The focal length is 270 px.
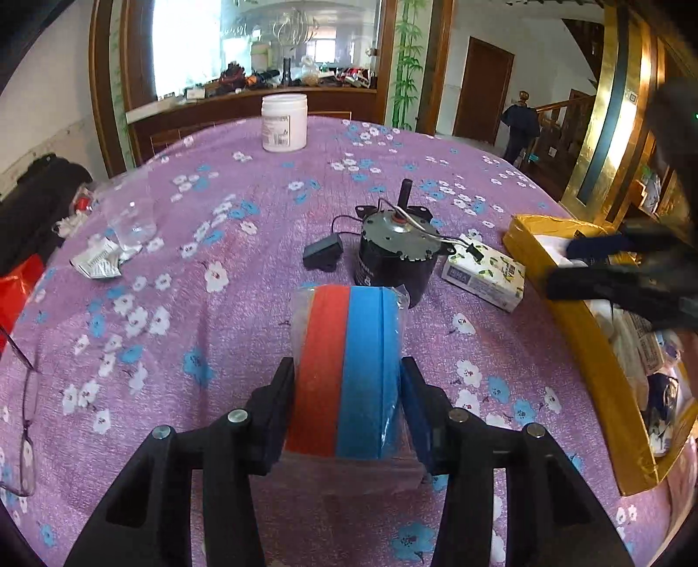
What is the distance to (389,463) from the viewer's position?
0.092 meters

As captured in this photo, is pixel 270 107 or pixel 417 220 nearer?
pixel 417 220

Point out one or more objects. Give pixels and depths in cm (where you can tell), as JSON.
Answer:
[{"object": "desk", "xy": [244, 332], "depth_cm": 17.5}, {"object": "cluttered wooden sideboard", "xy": [233, 107], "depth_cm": 86.0}, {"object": "brown door", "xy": [484, 87], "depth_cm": 317.4}, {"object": "bright window", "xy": [196, 44]}]

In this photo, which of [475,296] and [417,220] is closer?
[417,220]

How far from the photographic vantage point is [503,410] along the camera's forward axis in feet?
0.475

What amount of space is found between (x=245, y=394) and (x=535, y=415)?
194 millimetres

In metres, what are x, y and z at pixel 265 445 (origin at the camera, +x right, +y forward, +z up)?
(-0.025, 0.069, -0.045)

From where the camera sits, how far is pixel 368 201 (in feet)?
1.030

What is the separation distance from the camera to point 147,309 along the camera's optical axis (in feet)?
0.589

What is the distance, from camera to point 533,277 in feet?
0.748

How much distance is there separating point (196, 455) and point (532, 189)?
65.2 centimetres

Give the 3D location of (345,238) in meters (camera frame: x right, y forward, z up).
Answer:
(-0.002, 0.253, 0.053)

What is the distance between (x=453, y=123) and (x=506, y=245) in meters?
4.891

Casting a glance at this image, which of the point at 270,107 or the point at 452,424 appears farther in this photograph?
the point at 270,107

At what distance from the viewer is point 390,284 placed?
0.593 feet

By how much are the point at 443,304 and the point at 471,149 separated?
60.9 centimetres

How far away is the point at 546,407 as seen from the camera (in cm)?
14.2

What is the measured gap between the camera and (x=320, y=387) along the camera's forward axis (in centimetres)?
10.3
